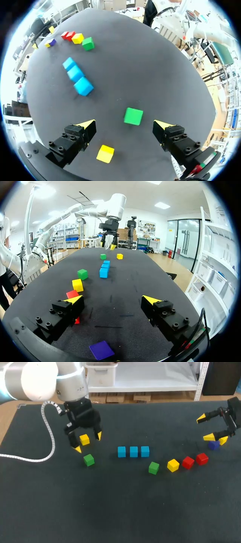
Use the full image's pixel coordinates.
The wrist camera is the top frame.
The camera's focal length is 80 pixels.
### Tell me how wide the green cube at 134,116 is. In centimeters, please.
3.4 cm

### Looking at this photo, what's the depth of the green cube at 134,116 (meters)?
0.152 m

